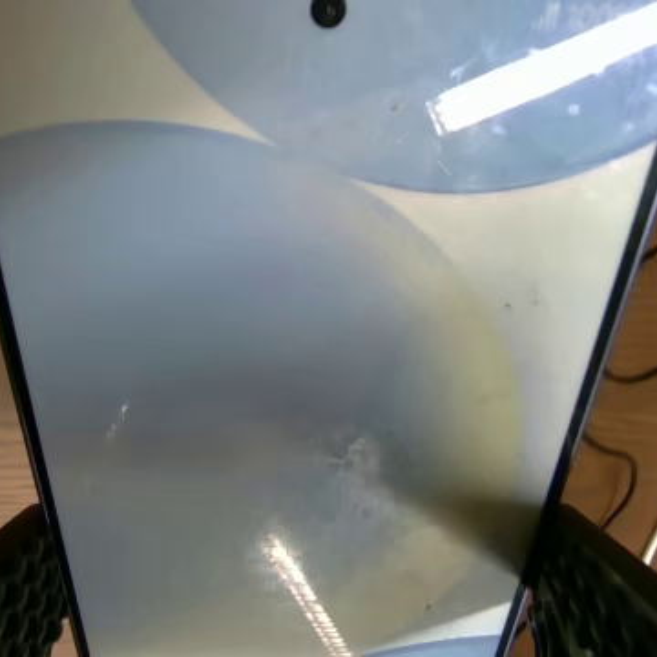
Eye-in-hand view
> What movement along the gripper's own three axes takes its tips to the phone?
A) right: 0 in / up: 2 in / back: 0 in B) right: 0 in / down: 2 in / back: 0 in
A) right: 0 in / up: 2 in / back: 0 in
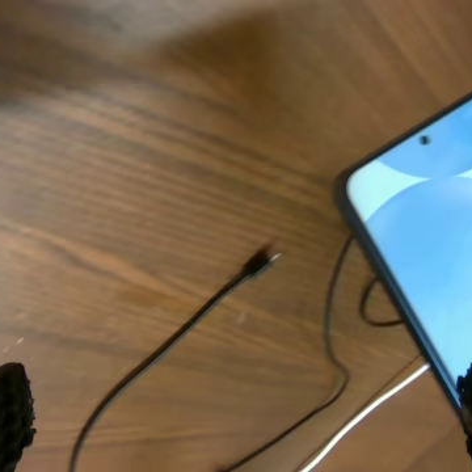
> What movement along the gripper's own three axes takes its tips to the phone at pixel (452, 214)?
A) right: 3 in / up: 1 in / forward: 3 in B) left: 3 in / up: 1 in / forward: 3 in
A) right: 3 in / up: 1 in / forward: 3 in
